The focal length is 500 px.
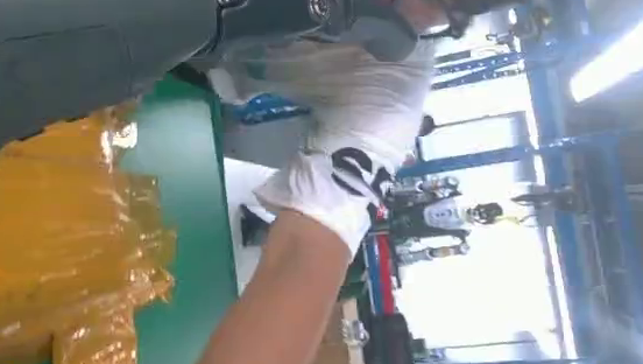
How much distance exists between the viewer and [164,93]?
71.5 cm

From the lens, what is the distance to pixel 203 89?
2.761ft

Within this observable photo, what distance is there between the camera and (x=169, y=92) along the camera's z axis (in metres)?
0.725

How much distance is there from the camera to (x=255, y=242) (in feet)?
3.161

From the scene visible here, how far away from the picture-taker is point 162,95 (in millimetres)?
710

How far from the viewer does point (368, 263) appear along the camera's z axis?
2543 millimetres
